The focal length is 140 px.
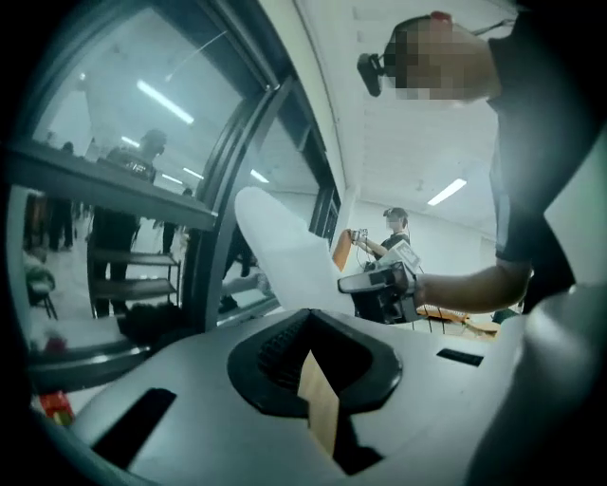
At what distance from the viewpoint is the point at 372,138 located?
72.71 inches

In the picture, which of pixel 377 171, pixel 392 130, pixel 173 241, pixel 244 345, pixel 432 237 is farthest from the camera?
pixel 432 237

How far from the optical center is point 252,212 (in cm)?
19.5

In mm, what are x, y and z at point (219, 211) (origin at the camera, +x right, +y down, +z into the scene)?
(-374, -131, 557)

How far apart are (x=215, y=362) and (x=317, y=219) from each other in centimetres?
226.4

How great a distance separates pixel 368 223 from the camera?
12.101 ft

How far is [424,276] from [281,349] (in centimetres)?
30.2

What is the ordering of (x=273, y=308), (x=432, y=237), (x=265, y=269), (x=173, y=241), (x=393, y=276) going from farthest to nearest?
(x=432, y=237) → (x=273, y=308) → (x=173, y=241) → (x=393, y=276) → (x=265, y=269)

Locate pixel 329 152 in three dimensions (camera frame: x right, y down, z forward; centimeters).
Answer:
(28.1, -106.4, 153.2)

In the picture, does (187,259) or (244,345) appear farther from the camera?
(187,259)

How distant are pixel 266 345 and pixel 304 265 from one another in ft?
0.450

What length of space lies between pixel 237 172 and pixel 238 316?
0.941m

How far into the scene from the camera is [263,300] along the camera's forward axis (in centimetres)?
133.9

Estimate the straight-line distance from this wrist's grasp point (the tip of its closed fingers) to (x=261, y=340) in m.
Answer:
0.056

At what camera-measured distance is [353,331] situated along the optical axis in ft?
0.236

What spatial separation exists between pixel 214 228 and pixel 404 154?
280.7 cm

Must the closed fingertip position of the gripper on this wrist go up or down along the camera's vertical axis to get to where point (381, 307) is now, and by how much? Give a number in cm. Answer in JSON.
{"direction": "down", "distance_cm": 6.1}

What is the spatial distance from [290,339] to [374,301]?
0.636 ft

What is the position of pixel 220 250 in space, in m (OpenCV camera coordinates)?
(-0.378, 0.038, 0.577)

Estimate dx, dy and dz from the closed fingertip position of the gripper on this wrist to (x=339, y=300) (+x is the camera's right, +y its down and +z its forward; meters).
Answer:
(0.043, 0.038, 0.099)

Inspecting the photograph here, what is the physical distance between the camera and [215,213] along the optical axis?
0.543 meters

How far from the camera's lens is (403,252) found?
0.252m

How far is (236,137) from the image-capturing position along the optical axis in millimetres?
541

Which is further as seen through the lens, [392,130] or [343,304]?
[392,130]

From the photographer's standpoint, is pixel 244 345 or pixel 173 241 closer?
pixel 244 345

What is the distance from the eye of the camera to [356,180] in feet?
9.342

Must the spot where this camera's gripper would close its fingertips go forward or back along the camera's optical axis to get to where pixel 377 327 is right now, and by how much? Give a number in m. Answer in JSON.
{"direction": "back", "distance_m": 0.036}
